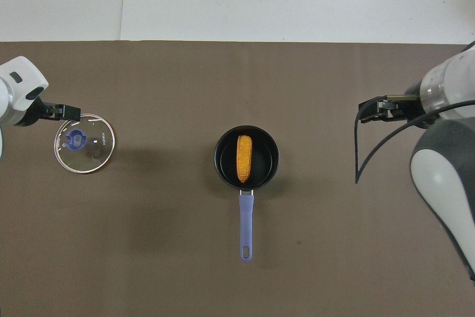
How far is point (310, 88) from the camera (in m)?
0.914
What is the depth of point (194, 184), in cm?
86.8
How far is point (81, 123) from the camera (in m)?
0.888
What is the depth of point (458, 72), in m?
0.354
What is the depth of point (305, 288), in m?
0.833
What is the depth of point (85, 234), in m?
0.839
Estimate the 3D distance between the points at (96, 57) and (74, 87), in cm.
11.3
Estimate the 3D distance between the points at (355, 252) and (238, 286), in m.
0.343
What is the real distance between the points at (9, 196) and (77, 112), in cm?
40.7
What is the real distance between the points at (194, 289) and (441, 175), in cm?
71.9
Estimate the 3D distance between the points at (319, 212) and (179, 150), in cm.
44.4
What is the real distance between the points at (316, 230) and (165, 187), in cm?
44.6
